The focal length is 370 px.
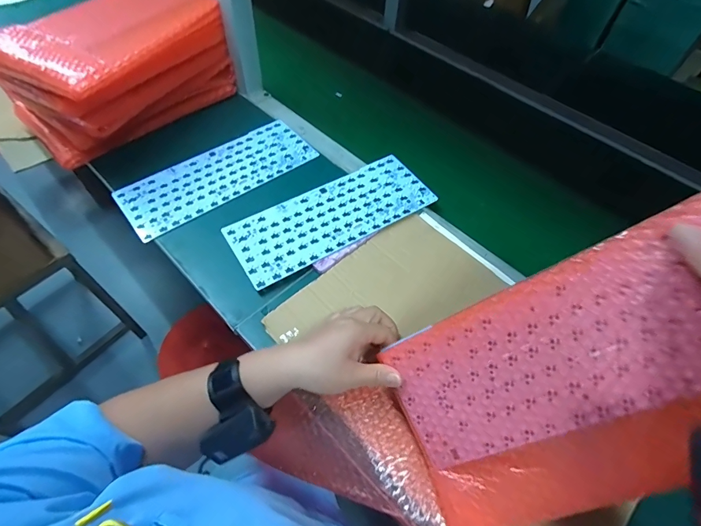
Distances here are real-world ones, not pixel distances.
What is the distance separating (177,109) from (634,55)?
8.165ft

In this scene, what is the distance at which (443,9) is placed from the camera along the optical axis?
124.5cm

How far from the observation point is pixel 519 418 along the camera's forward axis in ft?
1.094

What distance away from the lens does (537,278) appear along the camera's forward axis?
0.326 m

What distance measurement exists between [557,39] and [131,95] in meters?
1.974

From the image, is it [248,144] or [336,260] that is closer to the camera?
[336,260]

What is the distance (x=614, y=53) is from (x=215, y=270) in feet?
8.491

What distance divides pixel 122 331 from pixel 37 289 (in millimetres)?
406

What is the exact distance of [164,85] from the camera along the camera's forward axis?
61.0cm

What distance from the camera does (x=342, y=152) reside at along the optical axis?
2.112 ft

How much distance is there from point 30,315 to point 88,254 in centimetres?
26.8

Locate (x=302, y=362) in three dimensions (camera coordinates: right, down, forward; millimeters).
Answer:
(-48, 100, 376)

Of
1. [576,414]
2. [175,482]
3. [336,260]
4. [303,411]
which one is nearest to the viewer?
[175,482]

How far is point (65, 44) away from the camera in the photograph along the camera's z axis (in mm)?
530

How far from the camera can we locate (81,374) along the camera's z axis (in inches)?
42.53

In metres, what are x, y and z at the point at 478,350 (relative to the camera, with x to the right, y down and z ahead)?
(0.119, 0.082, 0.349)

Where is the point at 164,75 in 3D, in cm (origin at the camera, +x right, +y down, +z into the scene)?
(-29.6, -30.0, 59.8)

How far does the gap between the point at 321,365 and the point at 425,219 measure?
0.990 ft

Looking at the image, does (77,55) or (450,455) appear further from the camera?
(77,55)

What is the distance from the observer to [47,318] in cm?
129.3

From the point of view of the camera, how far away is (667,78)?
2.052 meters

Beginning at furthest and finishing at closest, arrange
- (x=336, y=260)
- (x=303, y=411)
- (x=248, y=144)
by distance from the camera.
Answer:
(x=248, y=144)
(x=336, y=260)
(x=303, y=411)

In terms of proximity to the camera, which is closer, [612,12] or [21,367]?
[21,367]
